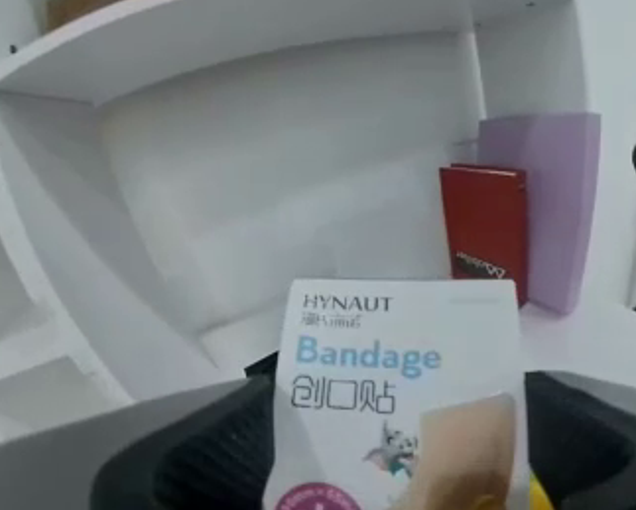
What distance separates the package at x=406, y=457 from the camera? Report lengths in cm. From the viewpoint of this photo, the package at x=406, y=457 is 6.8 centimeters away.
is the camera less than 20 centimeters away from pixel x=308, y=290 yes
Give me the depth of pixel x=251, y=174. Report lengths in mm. Pixel x=251, y=174 is at a depth of 518 millimeters.
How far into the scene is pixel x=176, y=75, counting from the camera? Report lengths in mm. The distance between the lens and pixel x=176, y=75 is 438 millimeters.
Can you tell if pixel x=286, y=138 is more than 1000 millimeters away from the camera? no
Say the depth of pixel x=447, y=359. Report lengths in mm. From the lens, pixel x=447, y=359 is about 77 millimeters away.
